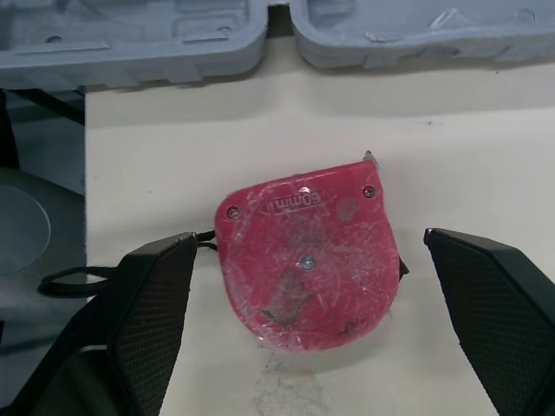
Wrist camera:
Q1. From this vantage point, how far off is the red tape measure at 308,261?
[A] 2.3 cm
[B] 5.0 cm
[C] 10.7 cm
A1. C

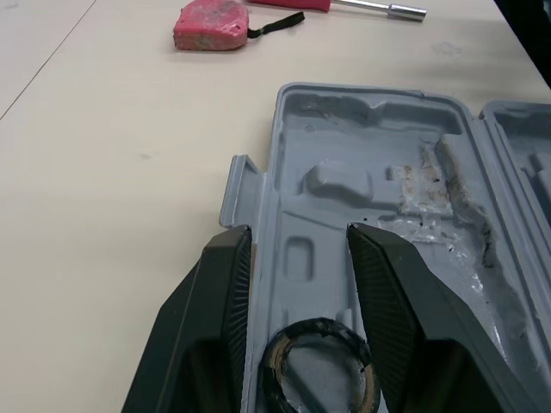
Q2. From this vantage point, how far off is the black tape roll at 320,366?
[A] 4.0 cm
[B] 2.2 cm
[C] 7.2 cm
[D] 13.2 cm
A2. D

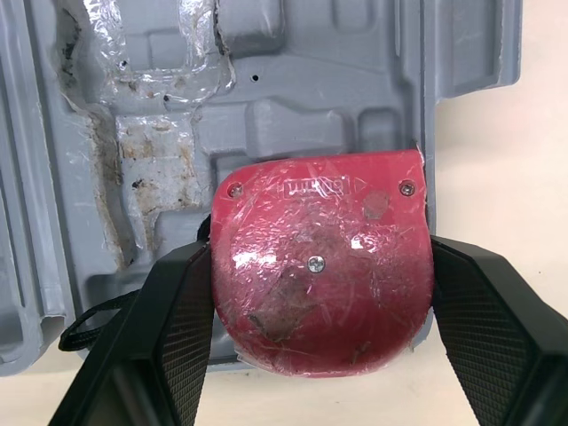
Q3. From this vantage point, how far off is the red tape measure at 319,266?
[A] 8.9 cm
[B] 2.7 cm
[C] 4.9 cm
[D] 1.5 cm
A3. A

